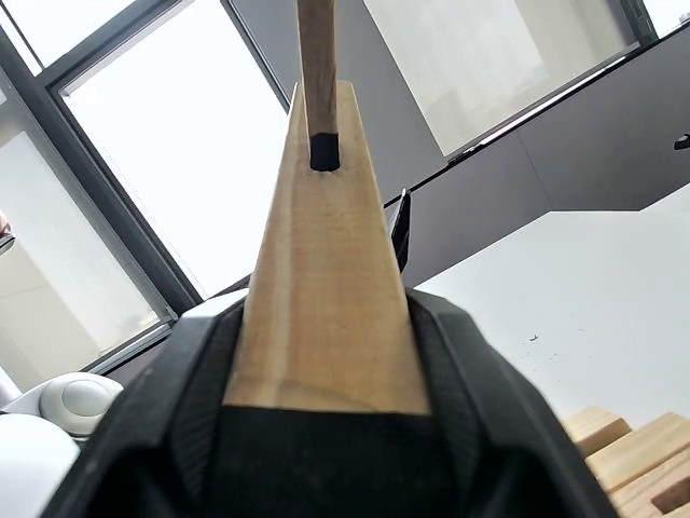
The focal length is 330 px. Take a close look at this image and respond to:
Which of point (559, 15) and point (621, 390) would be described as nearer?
point (621, 390)

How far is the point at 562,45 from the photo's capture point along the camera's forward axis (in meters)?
1.43

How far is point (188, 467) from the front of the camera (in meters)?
0.06

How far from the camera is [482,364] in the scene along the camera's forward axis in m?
0.07

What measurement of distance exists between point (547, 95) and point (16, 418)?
1.94 metres

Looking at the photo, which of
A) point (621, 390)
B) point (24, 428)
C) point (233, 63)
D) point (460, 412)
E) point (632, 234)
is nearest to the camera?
point (460, 412)

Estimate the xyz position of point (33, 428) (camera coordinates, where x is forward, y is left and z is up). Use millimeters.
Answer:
(223, 209, -105)

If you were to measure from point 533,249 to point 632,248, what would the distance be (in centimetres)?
20.7

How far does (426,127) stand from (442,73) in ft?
0.94

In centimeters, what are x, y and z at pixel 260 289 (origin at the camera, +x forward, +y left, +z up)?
(9.3, 2.2, -0.4)

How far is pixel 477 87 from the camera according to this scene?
1.47 m

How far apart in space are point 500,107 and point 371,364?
5.834 ft

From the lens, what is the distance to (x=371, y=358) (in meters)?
0.08

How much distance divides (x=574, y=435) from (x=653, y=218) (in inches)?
20.24

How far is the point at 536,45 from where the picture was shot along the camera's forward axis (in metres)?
1.44

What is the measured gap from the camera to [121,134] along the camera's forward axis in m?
1.46

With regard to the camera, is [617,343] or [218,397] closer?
[218,397]

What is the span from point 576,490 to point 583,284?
60.8 cm

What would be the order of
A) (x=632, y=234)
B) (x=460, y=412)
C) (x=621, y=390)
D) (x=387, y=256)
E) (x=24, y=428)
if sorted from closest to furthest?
(x=460, y=412), (x=387, y=256), (x=24, y=428), (x=621, y=390), (x=632, y=234)

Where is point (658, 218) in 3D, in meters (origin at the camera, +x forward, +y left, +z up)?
(0.576, -0.572, 0.104)

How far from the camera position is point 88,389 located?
27.6 cm

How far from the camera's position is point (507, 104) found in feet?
4.88

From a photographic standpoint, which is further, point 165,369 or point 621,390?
point 621,390
